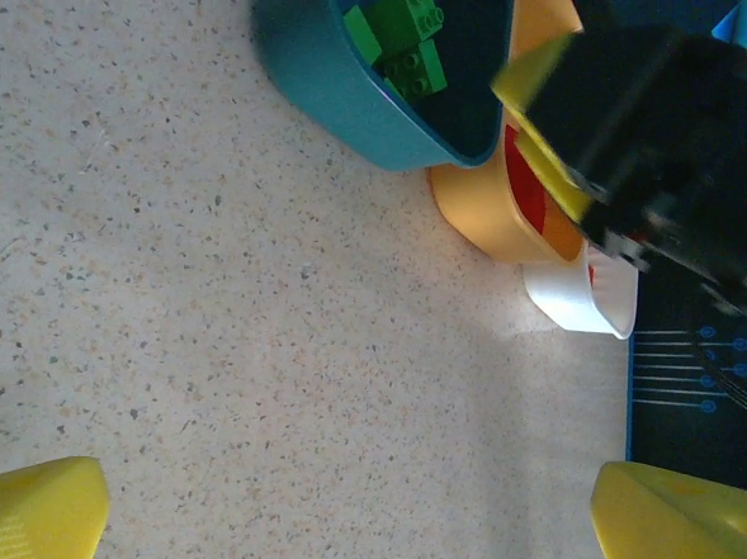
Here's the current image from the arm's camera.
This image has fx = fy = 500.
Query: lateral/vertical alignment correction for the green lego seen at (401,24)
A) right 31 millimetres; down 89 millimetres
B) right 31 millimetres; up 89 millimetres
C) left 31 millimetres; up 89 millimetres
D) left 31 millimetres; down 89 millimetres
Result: B)
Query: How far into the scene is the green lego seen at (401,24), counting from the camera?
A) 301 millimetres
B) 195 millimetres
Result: A)
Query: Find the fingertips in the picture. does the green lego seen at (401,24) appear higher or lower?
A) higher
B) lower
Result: A)
